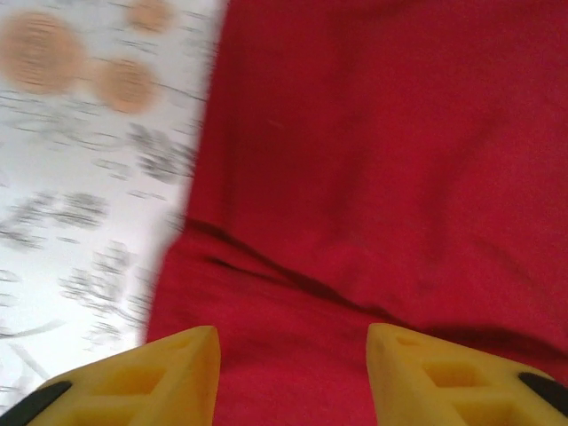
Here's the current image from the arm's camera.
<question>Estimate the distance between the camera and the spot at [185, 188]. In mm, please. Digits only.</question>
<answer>176</answer>
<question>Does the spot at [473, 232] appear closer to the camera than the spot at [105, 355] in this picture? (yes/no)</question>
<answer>No</answer>
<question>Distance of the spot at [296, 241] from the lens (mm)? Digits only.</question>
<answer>187</answer>
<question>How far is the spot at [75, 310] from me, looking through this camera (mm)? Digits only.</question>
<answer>164</answer>
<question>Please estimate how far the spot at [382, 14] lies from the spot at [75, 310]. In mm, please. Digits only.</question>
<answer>229</answer>
